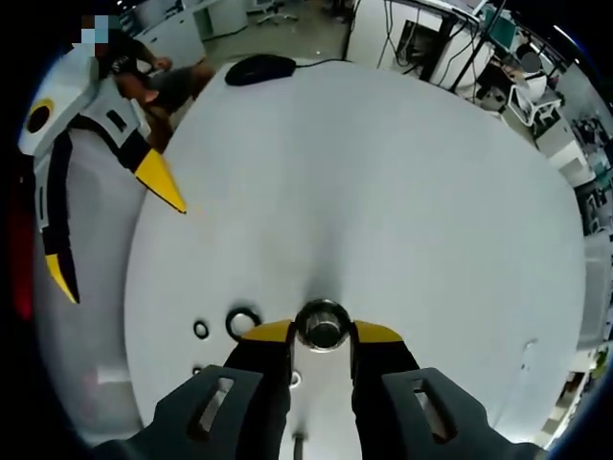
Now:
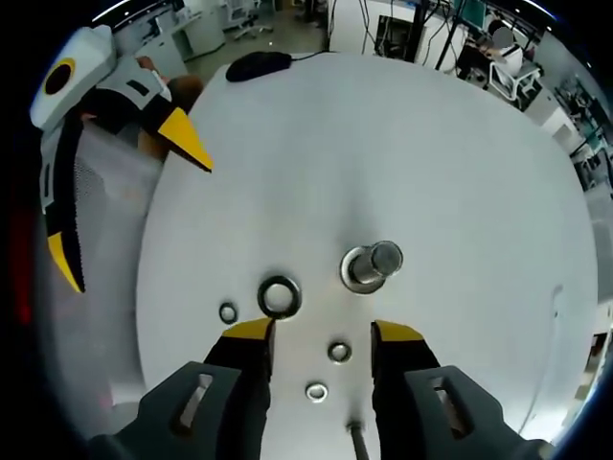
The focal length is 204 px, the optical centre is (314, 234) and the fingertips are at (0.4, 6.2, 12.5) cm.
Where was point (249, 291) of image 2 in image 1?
[219, 314]
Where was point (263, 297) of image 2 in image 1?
[230, 324]
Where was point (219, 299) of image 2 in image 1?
[193, 317]
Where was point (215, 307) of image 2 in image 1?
[190, 323]
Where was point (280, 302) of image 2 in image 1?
[244, 329]
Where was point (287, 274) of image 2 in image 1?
[252, 306]
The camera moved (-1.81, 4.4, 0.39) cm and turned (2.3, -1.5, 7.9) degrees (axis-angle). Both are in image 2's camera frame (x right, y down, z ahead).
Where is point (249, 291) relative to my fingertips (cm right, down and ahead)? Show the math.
In image 1: (219, 314)
Lens distortion: too large to triangulate
Depth: about 15.4 cm
Right of the camera: about -5.3 cm
Down from the camera: about 4.7 cm
Offset = (right, down, depth) - fingertips = (-5.3, 4.7, 15.4) - (0.4, 6.2, 12.5) = (-5.7, -1.5, 2.9) cm
If I closed now, would that point be between the fingertips? no
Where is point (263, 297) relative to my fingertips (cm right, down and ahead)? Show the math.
In image 1: (230, 324)
Lens distortion: too large to triangulate
Depth: about 15.2 cm
Right of the camera: about -4.0 cm
Down from the camera: about 5.0 cm
Offset = (right, down, depth) - fingertips = (-4.0, 5.0, 15.2) - (0.4, 6.2, 12.5) = (-4.4, -1.2, 2.7) cm
If I closed now, would that point be between the fingertips? no
